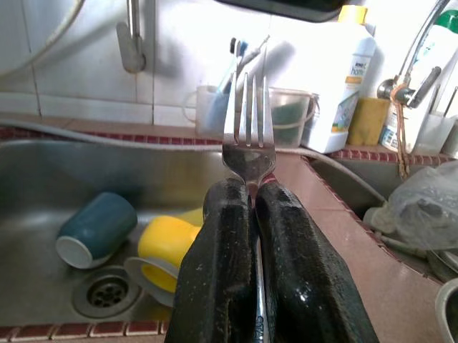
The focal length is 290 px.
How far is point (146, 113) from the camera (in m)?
0.509
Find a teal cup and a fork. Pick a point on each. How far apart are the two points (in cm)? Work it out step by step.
Teal cup: pixel (91, 236), depth ≈ 37.4 cm
Fork: pixel (248, 153), depth ≈ 12.9 cm
Gap across the image ≈ 21.3 cm
Depth gap = 37.4 - 12.9 = 24.5 cm
Straight-line distance = √(gap across the image² + depth gap²) = √(21.3² + 24.5²) = 32.5 cm
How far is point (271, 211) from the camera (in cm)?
7.7
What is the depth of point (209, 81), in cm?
50.2
